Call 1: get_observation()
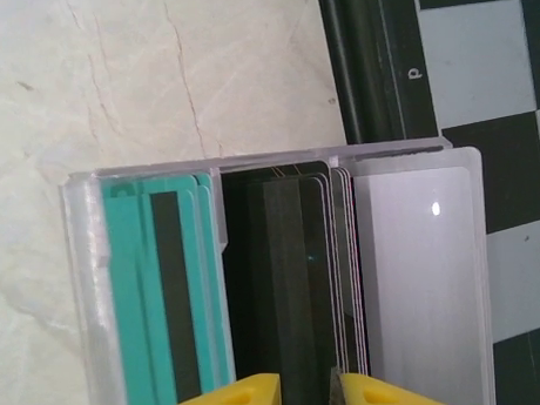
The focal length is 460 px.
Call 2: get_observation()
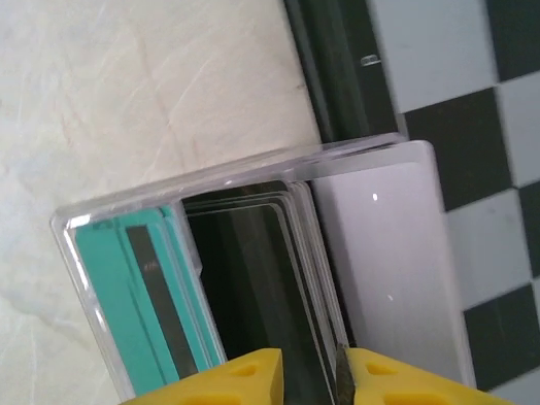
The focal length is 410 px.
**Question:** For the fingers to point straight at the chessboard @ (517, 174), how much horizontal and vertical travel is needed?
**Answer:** 0.08 meters right, 0.02 meters up.

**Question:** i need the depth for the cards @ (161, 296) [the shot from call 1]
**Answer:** 0.14 meters.

